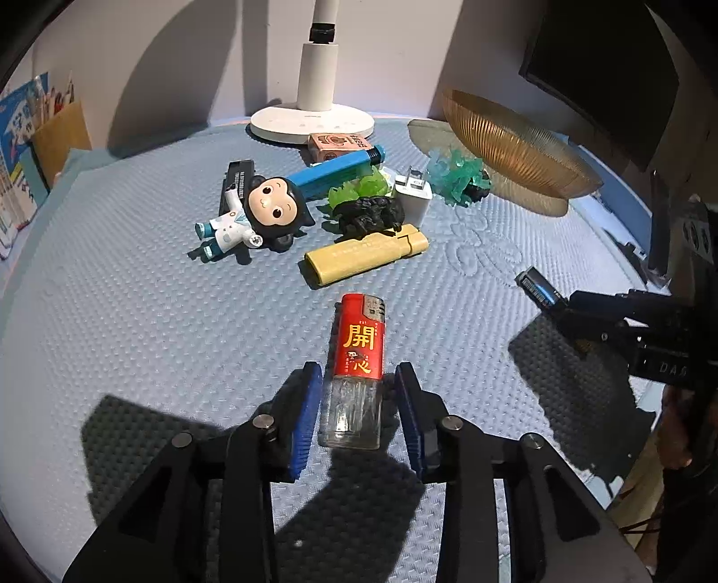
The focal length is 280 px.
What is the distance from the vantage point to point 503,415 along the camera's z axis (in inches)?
4.87

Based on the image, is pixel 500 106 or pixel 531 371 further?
pixel 500 106

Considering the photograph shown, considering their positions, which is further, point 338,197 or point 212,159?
point 212,159

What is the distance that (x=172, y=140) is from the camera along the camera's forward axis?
0.246m

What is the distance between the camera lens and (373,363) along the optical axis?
0.398 feet

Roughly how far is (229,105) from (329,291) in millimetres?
372

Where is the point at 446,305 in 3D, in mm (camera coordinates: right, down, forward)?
(55, 4, 162)

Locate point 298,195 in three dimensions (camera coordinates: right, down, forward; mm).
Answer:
(-35, -62, 155)

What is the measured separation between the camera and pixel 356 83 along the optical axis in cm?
34.0

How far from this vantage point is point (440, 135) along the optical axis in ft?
1.109

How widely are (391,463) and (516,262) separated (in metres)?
0.183

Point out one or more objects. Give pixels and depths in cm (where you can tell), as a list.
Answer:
- pink box (339, 146): 22.5 cm
- blue lighter (341, 173): 18.4 cm
- white charger (413, 197): 17.8 cm
- black lighter (236, 184)
- monkey doll (256, 215): 14.6 cm
- red lighter (357, 372): 11.7 cm

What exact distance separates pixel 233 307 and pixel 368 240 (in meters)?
0.088

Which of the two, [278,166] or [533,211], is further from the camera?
[533,211]

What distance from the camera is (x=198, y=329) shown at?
12.9cm

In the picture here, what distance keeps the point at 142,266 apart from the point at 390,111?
448 millimetres

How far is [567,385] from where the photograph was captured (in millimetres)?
138

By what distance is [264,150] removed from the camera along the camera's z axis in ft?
0.808
